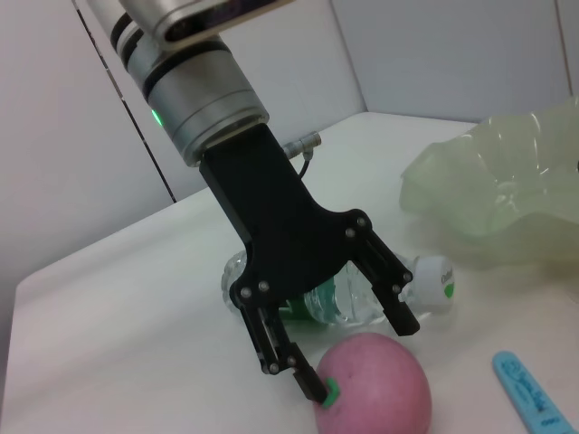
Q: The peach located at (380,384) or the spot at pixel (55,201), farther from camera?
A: spot at pixel (55,201)
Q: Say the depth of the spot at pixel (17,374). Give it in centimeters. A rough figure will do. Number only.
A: 53
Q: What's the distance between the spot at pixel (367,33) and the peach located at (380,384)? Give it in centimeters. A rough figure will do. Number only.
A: 64
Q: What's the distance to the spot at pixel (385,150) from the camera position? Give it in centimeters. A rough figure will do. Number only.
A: 72
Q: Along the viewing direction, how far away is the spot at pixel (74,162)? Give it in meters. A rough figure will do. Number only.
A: 0.80
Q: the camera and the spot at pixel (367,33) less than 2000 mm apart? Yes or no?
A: Yes
